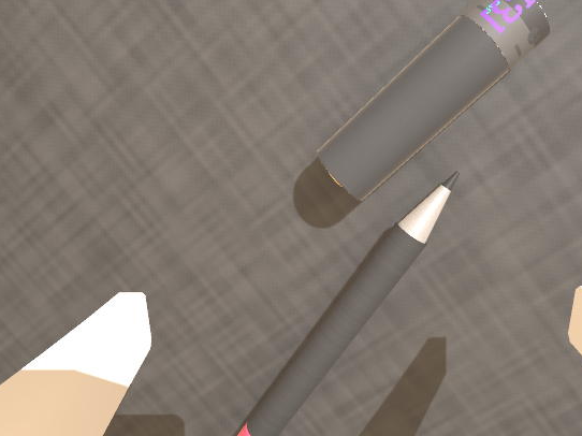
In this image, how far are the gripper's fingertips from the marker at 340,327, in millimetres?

45 mm.

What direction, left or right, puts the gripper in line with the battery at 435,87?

Right.

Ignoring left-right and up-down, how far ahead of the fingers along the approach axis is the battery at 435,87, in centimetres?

3.1 cm.

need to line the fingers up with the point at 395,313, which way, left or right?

Right.

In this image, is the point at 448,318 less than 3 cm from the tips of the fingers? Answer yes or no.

No.

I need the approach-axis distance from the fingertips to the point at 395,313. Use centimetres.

4.7 cm.

